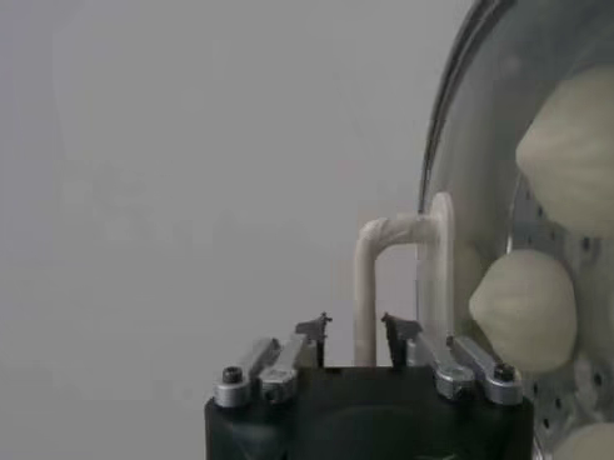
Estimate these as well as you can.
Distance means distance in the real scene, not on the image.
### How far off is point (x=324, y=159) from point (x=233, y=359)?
Around 10.8in.

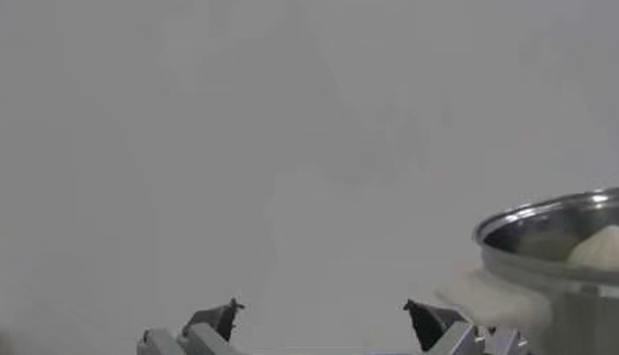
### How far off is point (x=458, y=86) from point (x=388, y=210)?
Around 7.7in.

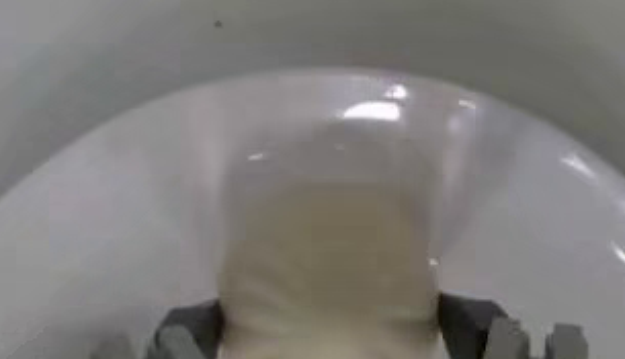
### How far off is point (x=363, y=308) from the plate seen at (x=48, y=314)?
Around 4.2in.

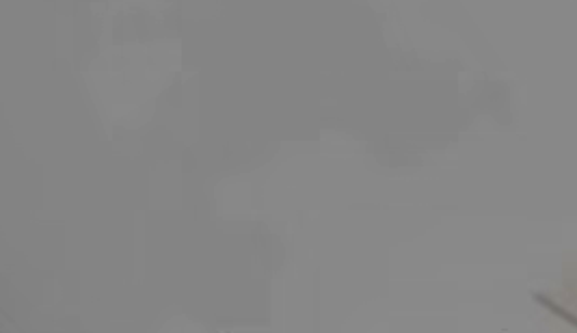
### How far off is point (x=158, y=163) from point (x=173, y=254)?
Around 3.3in.

